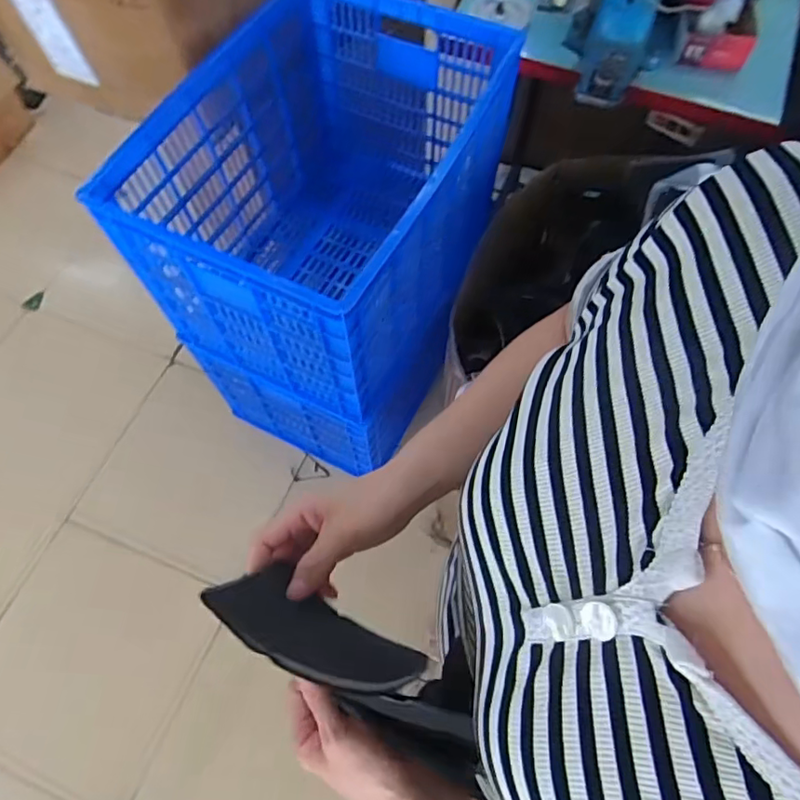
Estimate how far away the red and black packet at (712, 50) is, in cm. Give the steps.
Edges: (683, 48), (750, 54)
Actual size ≈ 12.8 cm
Size in pixels = √((750 - 683)² + (54 - 48)²) = 67 px
Focal length ≈ 560 px
Distance from the camera = focal length · actual size / size in pixels = 560 · 12.8 / 67 = 107.0 cm
